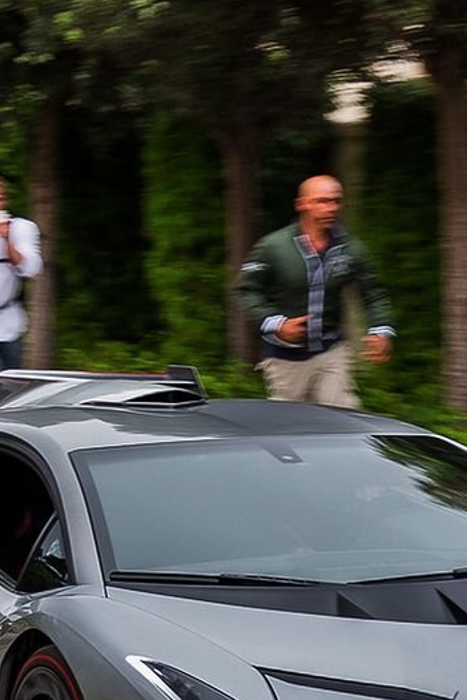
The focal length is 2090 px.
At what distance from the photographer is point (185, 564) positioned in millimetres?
5164

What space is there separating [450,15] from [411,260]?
262 cm

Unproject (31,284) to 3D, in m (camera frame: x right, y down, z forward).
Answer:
(-1.91, -0.62, 19.71)

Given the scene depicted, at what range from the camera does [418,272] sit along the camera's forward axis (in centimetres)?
1544

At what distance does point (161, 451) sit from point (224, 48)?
9120 millimetres

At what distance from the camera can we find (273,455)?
569cm

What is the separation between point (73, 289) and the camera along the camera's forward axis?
20319 mm

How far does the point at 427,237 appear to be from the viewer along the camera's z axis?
1548 centimetres

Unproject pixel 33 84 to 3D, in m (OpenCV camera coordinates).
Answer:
(-1.76, -2.35, 18.40)

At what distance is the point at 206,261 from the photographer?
56.2 ft

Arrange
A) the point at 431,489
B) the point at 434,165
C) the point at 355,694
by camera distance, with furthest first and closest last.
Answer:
1. the point at 434,165
2. the point at 431,489
3. the point at 355,694

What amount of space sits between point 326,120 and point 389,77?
1.35 metres

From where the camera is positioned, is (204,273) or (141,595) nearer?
(141,595)

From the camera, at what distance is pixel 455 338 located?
13670 mm

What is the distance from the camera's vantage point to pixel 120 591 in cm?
502

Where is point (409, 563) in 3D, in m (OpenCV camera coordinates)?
(0.44, 0.53, 5.28)

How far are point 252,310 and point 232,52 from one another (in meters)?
4.44

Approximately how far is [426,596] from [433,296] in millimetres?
10478

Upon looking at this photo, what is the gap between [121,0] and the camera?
13.8 m

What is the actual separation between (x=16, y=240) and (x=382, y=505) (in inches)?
285

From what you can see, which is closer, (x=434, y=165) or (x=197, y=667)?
(x=197, y=667)

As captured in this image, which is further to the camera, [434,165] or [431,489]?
[434,165]

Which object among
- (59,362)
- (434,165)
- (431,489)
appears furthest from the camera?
(59,362)
